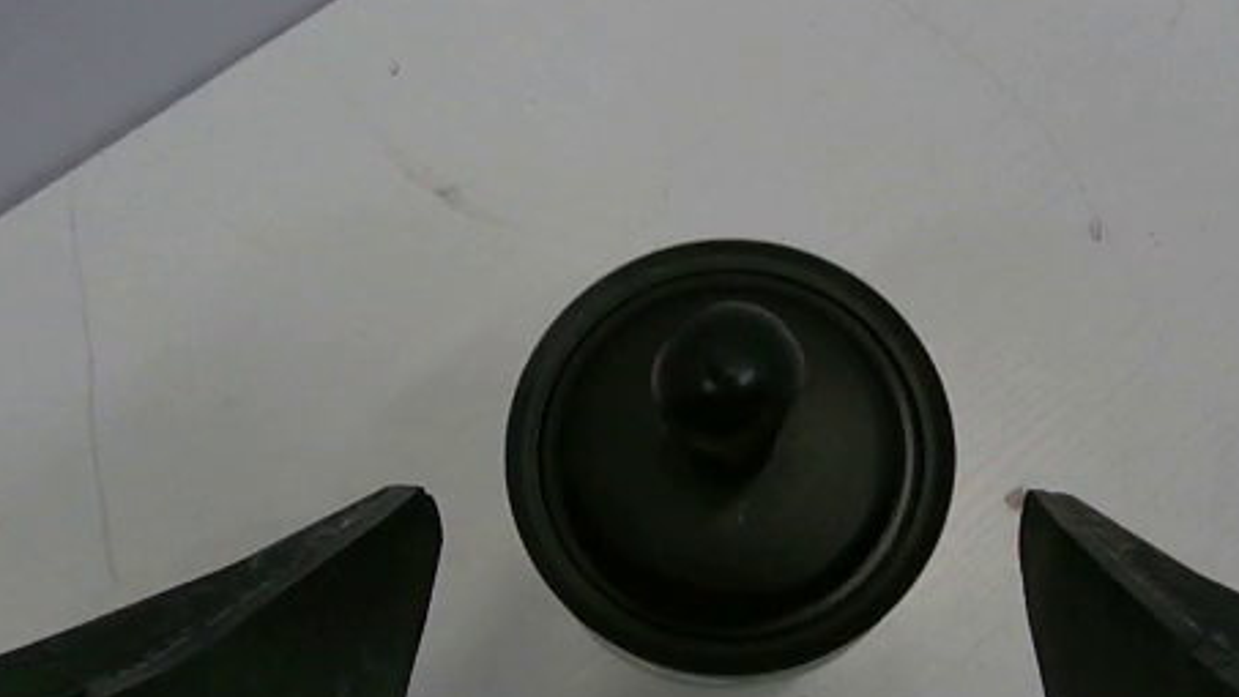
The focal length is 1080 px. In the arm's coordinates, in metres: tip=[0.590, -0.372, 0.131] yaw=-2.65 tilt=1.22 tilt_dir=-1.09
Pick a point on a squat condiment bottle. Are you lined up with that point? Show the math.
Squat condiment bottle: pixel (731, 452)
Spot straight below the gripper: (723, 516)
Gap right in the image ~ 0.001 m
Gap up in the image ~ 0.002 m
Image right, in the arm's axes = (cos(yaw), sin(yaw)) = (cos(-2.65), sin(-2.65)) = (-0.882, -0.472)
Image up, in the arm's axes = (-sin(yaw), cos(yaw)) = (0.472, -0.882)
Move = gap right * image right + gap up * image up = 0.001 * (-0.882, -0.472) + 0.002 * (0.472, -0.882) = (0.000, -0.002) m
Goal = tip + move = (0.590, -0.372) + (0.000, -0.002) = (0.590, -0.374) m
Distance to move = sqrt(0.000**2 + (-0.002)**2) = 0.002 m
Lined up (within 0.02 m)? 0.002 < 0.02, so yes
